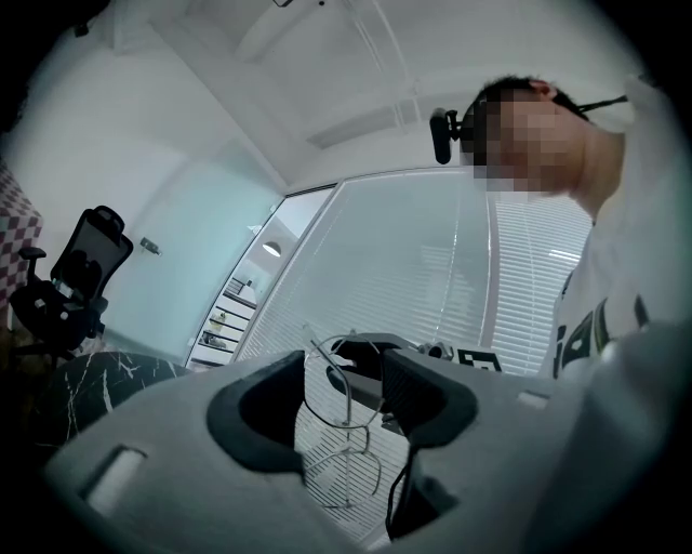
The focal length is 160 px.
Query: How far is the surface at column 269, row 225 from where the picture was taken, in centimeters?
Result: 204.0cm.
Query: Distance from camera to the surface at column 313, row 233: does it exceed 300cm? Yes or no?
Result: No.
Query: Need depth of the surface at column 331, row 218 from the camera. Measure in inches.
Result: 44.5in.
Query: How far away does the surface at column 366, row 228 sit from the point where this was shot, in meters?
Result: 0.907m.
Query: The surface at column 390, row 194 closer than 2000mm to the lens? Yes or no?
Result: Yes.
